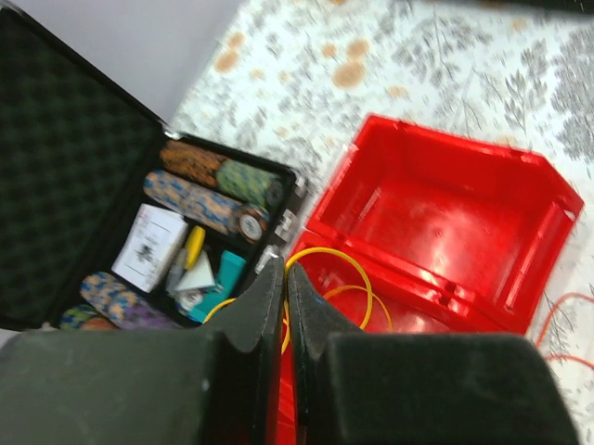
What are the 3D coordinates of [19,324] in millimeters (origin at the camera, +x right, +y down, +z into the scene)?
(-310, 113, 411)

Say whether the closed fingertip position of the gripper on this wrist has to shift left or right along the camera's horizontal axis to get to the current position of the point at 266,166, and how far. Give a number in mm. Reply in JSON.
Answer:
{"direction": "left", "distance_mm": 24}

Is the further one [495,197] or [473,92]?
[473,92]

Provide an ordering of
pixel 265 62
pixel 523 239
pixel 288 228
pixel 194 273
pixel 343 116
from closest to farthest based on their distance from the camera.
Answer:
1. pixel 523 239
2. pixel 288 228
3. pixel 194 273
4. pixel 343 116
5. pixel 265 62

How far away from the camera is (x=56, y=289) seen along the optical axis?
0.436 meters

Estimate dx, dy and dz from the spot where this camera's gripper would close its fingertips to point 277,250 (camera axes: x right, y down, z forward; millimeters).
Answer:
(-11, 7, 219)

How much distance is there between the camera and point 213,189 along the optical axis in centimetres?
42.2

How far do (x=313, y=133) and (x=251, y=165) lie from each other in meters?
0.088

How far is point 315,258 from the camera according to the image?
0.308 meters

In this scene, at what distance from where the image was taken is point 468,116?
0.371 m

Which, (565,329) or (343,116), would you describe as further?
(343,116)

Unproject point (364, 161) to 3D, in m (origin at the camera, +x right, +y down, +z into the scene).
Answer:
(0.068, -0.058, 0.330)

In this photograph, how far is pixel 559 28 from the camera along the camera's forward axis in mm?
367

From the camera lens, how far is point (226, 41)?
0.561 m

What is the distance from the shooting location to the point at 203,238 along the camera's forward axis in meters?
0.417

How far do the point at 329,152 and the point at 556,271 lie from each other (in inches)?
9.63

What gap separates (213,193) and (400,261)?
22.8 cm

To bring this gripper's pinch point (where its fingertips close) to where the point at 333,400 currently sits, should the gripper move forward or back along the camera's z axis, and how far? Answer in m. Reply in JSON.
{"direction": "back", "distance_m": 0.116}

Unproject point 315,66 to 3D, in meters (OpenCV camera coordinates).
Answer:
(0.033, -0.208, 0.473)

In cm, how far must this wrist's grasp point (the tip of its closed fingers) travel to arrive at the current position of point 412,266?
14.6

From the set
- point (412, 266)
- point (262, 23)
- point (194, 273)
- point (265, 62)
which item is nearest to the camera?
point (412, 266)

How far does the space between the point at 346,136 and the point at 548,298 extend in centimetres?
25.1

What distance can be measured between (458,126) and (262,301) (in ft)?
1.148

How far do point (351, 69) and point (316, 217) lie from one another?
241 millimetres

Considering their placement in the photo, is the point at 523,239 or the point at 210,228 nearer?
the point at 523,239

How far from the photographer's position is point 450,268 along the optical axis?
32.6 cm

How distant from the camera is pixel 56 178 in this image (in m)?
0.407
